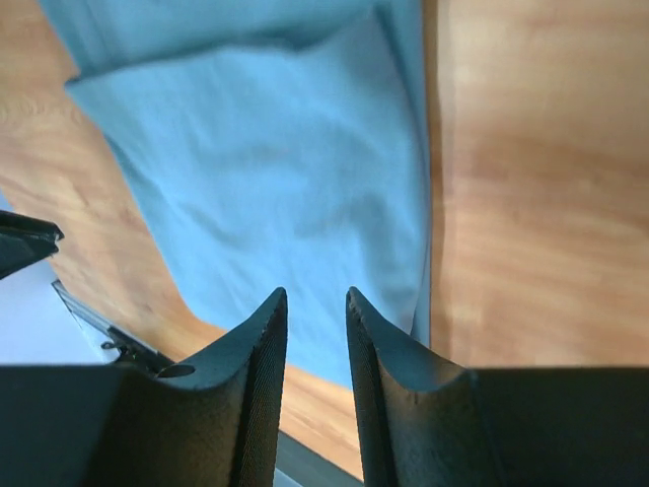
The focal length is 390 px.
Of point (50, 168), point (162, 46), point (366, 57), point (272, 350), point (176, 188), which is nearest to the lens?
point (272, 350)

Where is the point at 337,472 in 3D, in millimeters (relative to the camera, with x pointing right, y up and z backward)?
(20, -263, -444)

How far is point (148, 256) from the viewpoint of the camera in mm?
419

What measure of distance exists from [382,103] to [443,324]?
0.422 ft

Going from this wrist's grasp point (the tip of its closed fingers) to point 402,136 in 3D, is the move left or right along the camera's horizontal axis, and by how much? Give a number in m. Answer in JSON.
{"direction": "right", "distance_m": 0.034}

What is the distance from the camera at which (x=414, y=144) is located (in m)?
0.160

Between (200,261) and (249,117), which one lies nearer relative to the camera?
(249,117)

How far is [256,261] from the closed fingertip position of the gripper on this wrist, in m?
0.115

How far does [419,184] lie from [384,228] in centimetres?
2.9

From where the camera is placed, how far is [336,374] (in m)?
0.278

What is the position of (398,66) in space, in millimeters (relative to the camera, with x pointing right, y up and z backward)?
(29, 66, -147)

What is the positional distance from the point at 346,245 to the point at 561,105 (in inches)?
4.22

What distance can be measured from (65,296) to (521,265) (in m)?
0.888

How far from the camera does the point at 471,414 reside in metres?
0.036

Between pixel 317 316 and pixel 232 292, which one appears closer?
pixel 317 316

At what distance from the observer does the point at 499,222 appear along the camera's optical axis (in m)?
0.168

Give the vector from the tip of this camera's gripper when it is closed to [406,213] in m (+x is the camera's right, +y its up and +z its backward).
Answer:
(0.040, 0.033, -0.029)

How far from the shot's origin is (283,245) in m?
0.230

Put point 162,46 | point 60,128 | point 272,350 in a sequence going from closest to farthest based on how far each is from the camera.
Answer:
point 272,350
point 162,46
point 60,128

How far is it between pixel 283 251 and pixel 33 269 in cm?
76.2

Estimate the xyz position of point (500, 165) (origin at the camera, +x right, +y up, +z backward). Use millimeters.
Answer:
(71, 30, -154)

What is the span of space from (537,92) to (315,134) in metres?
0.089

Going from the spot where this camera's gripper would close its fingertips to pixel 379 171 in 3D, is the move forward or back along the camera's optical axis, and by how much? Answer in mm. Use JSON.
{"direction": "forward", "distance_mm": 24}

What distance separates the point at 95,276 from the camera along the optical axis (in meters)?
0.591

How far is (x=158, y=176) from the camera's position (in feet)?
0.908

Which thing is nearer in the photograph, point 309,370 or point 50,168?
point 309,370

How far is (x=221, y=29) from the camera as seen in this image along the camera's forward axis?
18.9 cm
